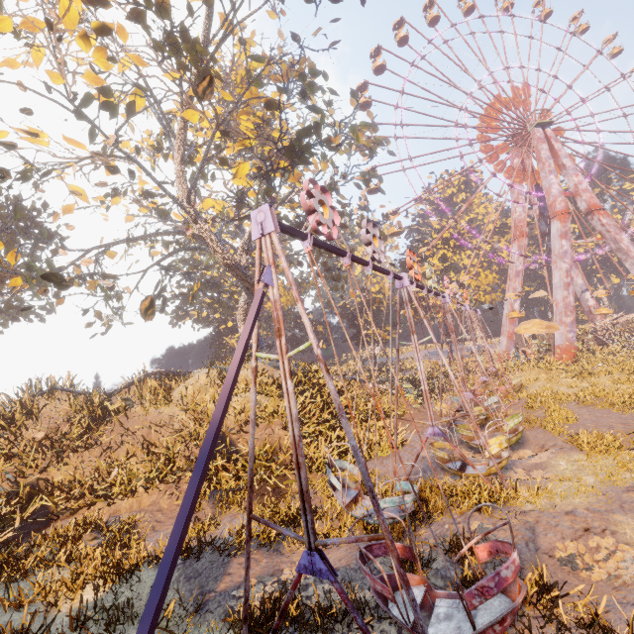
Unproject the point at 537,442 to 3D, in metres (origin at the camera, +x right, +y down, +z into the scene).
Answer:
(8.16, 4.64, 11.73)

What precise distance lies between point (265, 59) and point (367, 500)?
2057 cm

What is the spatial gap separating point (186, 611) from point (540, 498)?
793cm

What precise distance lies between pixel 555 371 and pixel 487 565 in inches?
969

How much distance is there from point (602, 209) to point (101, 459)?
48166 mm

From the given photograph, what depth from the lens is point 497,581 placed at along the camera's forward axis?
3.94m

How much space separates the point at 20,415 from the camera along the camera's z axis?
13625mm

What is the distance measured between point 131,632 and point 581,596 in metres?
7.33

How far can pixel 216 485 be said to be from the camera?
11008 mm

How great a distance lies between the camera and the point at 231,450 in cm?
1191

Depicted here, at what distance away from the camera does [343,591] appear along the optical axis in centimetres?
357

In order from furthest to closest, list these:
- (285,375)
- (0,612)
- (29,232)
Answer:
1. (29,232)
2. (0,612)
3. (285,375)

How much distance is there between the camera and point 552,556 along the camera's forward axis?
5938 millimetres

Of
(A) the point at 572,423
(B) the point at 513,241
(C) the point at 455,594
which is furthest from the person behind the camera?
(B) the point at 513,241

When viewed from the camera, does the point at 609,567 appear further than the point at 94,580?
No

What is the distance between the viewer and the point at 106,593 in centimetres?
622

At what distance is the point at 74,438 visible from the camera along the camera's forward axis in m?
13.1

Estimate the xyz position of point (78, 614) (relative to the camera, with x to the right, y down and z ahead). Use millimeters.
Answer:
(-3984, 4978, 5301)

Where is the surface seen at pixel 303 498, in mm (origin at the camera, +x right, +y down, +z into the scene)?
(-165, 2238, 3902)

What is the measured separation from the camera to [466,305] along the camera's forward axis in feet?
63.8

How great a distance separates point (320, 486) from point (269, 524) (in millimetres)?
6637

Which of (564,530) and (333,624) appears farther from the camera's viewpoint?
(564,530)

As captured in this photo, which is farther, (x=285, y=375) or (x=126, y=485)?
(x=126, y=485)
